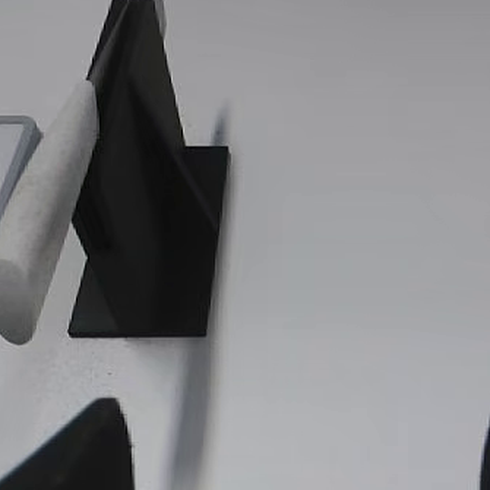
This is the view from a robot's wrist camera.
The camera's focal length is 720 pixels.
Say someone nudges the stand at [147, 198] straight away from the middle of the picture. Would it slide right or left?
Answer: left
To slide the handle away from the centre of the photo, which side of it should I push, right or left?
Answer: right
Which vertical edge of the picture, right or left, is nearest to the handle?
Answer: left
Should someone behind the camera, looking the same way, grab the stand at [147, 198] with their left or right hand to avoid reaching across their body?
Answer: left
